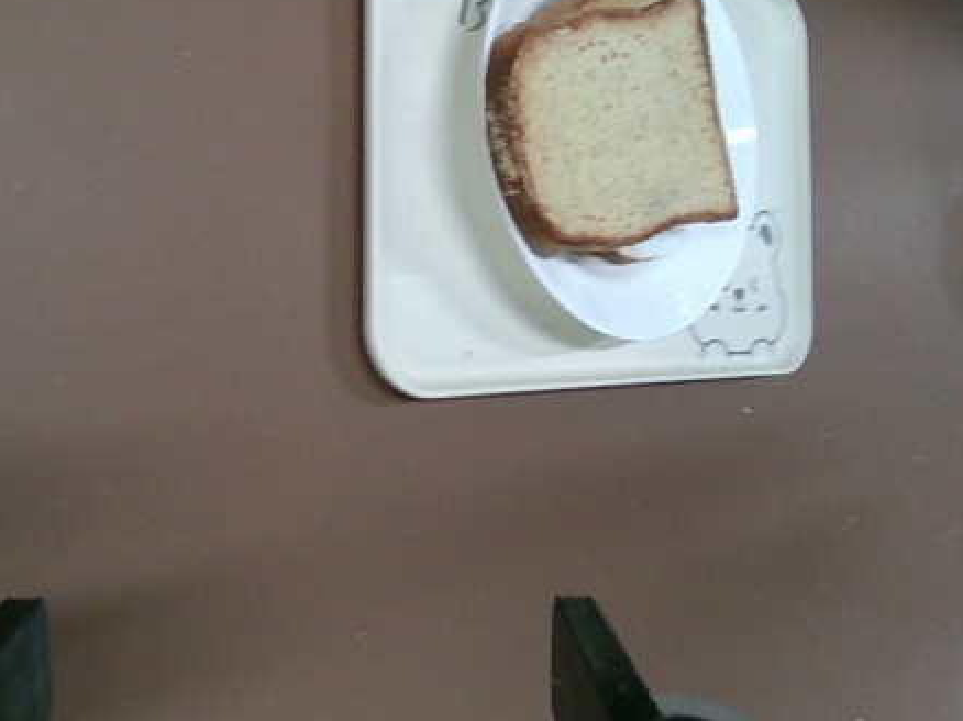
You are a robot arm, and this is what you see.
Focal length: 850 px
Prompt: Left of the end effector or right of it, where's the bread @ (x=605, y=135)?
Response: right

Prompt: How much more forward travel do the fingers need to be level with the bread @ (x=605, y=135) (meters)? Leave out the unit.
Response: 0.238

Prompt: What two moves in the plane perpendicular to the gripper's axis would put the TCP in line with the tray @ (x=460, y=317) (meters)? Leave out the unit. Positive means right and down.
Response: 0.060, -0.029

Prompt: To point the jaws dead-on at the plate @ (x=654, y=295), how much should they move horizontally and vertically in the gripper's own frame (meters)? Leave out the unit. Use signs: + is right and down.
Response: 0.181, -0.032

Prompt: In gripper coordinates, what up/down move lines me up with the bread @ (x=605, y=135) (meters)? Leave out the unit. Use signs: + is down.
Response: -0.115

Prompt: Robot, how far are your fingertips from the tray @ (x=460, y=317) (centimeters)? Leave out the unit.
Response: 26.0

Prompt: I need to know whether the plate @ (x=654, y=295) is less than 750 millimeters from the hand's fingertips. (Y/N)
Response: Y.

